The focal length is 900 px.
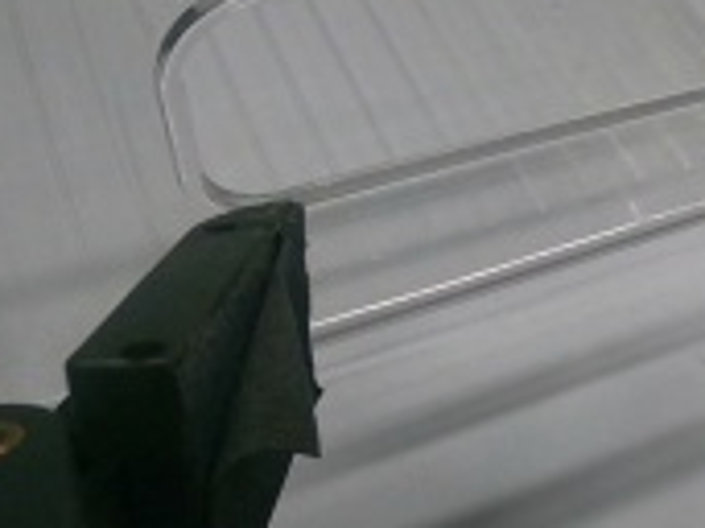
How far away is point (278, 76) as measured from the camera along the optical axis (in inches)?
6.84

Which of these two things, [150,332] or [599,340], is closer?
[150,332]

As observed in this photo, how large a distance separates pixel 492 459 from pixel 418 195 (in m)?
0.050

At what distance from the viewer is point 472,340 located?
144mm

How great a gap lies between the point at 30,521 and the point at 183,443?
0.013 meters

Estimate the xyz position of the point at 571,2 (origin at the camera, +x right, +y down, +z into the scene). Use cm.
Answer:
(4.7, -5.6, 19.0)

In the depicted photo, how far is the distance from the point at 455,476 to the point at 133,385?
0.225ft

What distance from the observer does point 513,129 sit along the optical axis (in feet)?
0.552

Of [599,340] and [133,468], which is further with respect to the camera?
[599,340]

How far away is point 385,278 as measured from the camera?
0.488 ft

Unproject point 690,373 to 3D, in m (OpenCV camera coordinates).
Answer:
(0.056, 0.018, 0.141)

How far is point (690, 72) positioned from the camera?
7.10 inches

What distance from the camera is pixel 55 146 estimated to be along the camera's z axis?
163 millimetres

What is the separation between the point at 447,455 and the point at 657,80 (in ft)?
0.308

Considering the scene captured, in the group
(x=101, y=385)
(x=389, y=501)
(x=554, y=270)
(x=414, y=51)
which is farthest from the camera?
(x=414, y=51)

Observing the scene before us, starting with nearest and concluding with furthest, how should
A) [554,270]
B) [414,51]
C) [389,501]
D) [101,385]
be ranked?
[101,385], [389,501], [554,270], [414,51]

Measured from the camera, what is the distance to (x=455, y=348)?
143 millimetres

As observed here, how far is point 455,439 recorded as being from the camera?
5.28 inches

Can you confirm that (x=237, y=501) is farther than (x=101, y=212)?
No

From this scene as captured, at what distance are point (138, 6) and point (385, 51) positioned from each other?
0.100 m

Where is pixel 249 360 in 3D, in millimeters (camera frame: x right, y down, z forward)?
(-9, 9, 88)

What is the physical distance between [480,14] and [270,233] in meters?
0.107

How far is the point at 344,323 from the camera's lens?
0.144 metres
